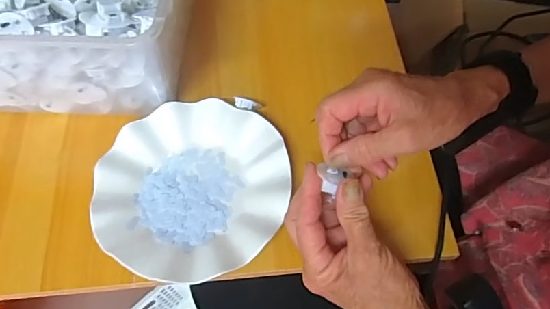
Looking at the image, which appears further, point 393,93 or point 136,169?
point 136,169

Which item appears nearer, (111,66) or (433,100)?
(433,100)

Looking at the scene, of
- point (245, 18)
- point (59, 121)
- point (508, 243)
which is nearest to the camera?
point (508, 243)

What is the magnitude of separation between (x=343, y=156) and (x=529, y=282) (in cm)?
18.2

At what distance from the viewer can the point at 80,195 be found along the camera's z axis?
45.3cm

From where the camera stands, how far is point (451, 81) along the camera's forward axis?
32.6 centimetres

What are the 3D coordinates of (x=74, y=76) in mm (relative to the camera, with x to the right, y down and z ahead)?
(-184, -72, 398)

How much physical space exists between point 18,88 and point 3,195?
11.7 cm

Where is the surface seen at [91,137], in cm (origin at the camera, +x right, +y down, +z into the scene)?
(-20.2, -1.9, 47.9)

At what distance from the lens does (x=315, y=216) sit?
13.12 inches

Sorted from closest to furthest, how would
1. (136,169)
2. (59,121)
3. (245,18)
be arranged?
(136,169), (59,121), (245,18)

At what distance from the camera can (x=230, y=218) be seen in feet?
1.351

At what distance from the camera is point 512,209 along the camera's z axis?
398 millimetres

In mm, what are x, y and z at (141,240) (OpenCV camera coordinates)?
(-122, 79, 398)

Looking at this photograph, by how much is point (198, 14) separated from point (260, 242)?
0.343 metres

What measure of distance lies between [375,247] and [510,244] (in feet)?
0.480

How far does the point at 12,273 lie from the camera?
403mm

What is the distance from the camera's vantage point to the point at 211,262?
0.383 metres

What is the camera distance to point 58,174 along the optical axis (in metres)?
0.463

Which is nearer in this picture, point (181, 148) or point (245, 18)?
point (181, 148)

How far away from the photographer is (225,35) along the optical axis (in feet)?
1.947

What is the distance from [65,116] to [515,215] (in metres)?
0.468

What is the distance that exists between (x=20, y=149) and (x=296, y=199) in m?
0.319
